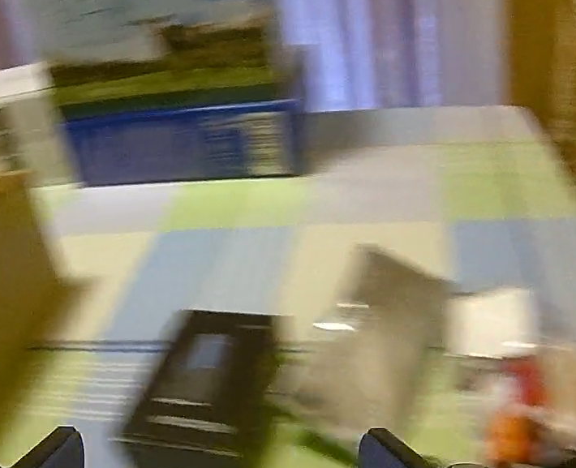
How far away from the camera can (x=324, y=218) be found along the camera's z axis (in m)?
0.606

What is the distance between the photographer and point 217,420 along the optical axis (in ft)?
1.137

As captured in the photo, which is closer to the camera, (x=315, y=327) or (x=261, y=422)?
(x=261, y=422)

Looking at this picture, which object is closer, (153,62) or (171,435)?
(171,435)

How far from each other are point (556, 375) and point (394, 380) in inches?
4.18

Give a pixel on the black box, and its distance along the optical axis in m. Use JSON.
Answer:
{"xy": [203, 406], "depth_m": 0.358}

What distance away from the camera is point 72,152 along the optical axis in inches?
27.47

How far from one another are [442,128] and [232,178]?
0.278 m

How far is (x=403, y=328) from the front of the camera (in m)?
0.410

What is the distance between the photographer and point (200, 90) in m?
0.639

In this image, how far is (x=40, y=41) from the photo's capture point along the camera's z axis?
62.2 centimetres

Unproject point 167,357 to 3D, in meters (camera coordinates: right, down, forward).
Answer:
(-0.081, 0.083, 0.400)

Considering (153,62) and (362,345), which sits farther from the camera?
(153,62)

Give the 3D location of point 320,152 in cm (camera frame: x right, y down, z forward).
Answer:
(4.0, -9.7, 72.6)

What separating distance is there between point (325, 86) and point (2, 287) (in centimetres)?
134.5

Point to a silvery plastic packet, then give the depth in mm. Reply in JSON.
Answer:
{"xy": [377, 349], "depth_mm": 388}

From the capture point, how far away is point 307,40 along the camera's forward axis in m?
1.601

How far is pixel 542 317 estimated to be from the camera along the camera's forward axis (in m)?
0.451

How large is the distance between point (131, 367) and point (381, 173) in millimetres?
354
